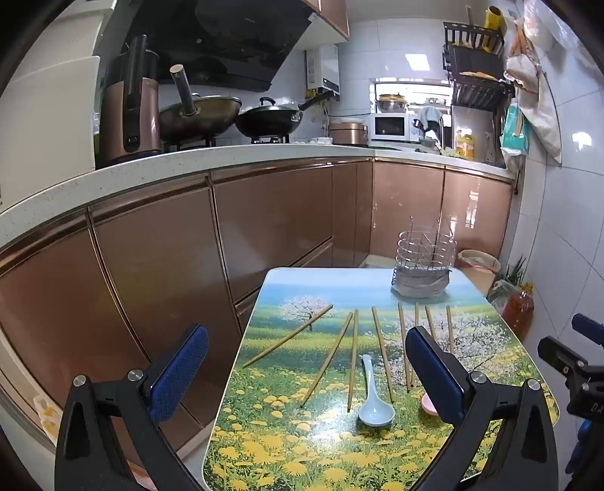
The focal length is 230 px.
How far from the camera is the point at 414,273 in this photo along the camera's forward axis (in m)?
0.479

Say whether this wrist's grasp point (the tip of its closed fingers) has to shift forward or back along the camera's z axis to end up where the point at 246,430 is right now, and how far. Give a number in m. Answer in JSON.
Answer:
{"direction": "forward", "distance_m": 0.114}

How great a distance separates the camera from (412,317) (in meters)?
0.448

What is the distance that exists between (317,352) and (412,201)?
3.907 feet

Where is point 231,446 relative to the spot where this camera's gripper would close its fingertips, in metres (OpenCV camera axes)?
(-0.097, 0.212, 0.089)

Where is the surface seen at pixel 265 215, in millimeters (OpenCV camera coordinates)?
(-107, -112, 600)

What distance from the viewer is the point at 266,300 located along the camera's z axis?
20.65 inches

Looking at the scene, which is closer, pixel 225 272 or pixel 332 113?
pixel 225 272

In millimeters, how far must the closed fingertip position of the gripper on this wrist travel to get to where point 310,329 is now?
321

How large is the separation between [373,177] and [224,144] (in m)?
0.892

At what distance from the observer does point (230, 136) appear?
3.410 ft

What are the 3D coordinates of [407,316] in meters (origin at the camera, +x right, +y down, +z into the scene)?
(0.216, 0.125, 0.454)

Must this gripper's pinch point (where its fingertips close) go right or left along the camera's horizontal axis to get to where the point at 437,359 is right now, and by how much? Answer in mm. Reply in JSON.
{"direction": "right", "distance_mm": 55}

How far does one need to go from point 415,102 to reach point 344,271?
176.7 cm

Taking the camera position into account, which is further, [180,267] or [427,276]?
[427,276]

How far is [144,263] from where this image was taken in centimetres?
34.1

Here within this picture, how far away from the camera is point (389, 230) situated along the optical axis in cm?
142.6

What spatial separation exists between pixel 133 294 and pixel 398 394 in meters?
0.471

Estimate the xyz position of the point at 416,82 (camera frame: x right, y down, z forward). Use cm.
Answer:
(90.9, -143.8, 134.8)

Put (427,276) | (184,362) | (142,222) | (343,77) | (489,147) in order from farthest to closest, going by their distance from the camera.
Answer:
(343,77) → (489,147) → (427,276) → (142,222) → (184,362)

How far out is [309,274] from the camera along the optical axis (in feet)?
2.061

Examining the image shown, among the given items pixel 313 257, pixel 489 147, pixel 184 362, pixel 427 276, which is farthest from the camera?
pixel 489 147

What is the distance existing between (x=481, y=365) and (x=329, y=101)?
205.2 cm

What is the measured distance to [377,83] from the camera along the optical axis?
1518 millimetres

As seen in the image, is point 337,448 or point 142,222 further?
point 142,222

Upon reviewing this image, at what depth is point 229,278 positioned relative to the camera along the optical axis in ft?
1.754

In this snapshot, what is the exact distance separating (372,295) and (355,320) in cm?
10.3
